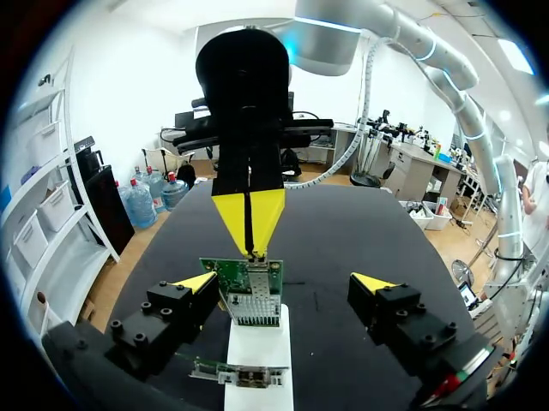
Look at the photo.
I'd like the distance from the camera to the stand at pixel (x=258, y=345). 184 millimeters
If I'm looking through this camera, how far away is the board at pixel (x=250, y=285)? 140 millimeters
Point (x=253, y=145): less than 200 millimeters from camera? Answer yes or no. Yes
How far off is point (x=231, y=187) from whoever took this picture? 122 millimeters
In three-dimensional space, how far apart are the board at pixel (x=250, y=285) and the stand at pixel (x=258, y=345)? 121 millimeters
